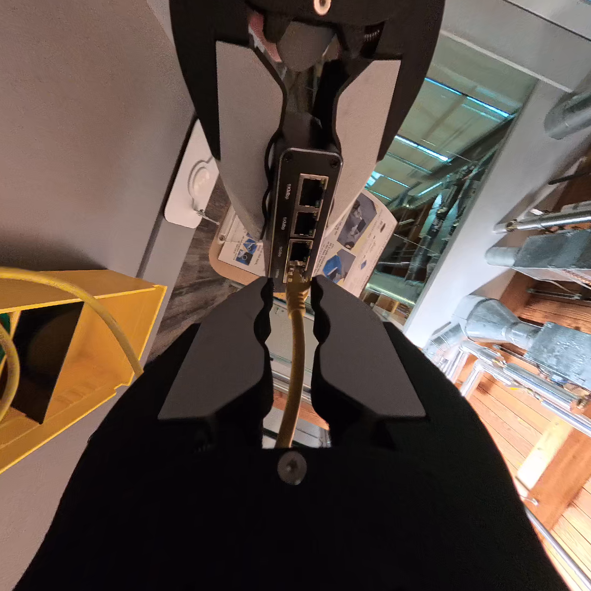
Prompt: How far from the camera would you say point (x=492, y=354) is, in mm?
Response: around 2151 mm

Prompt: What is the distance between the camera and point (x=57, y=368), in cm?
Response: around 32.4 cm

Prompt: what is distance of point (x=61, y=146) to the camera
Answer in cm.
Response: around 28.9 cm

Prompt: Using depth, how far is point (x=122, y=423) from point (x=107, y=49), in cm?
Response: around 43.3 cm

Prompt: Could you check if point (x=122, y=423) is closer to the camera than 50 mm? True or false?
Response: false

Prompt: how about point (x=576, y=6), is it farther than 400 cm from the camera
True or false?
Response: false

